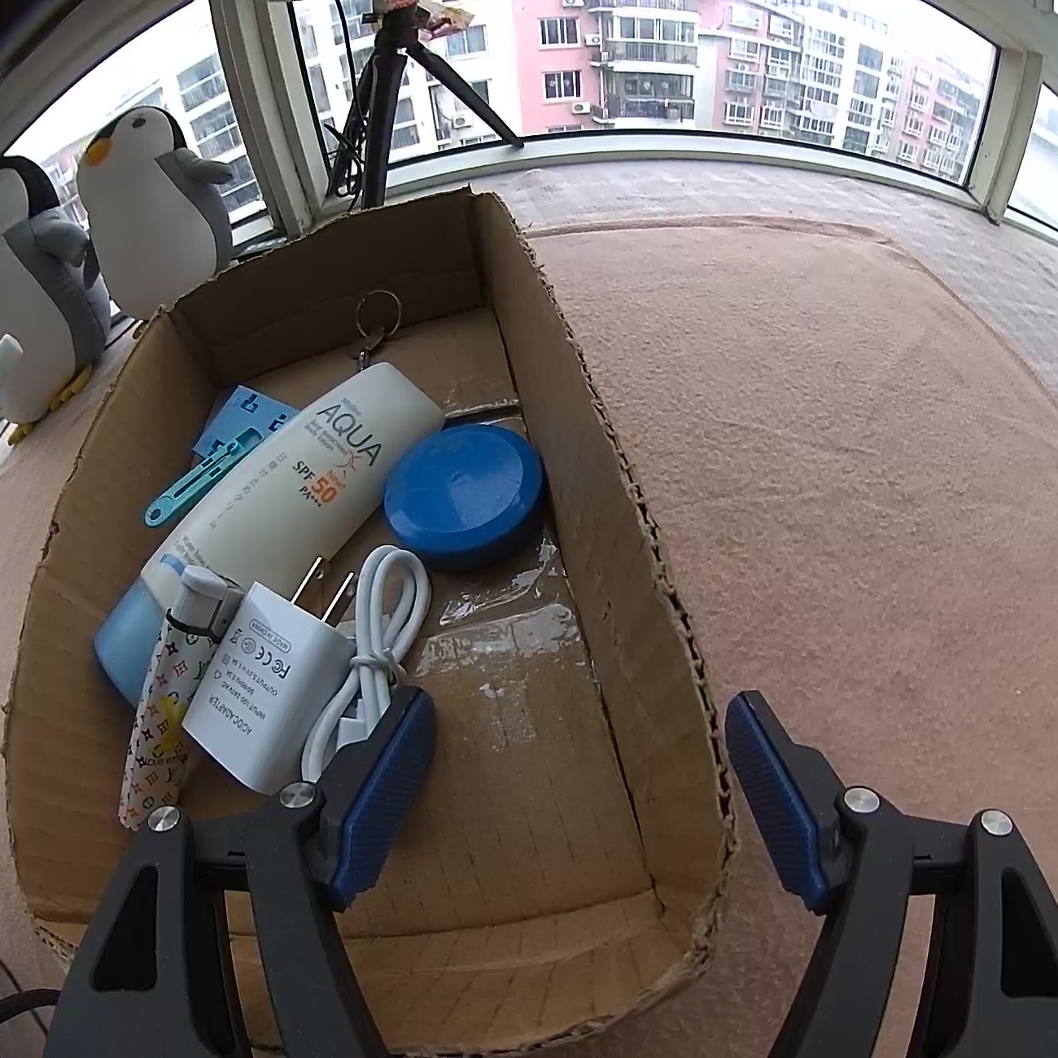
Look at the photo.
If the items were numbered upward starting from the bottom of the picture, which of the sunscreen tube at pixel [308, 497] or the patterned tube at pixel [162, 733] gets the larger number?
Answer: the sunscreen tube
With pixel rows counted downward from the top edge, which has the smaller row number, the sunscreen tube at pixel [308, 497] or the patterned tube at pixel [162, 733]?
Answer: the sunscreen tube
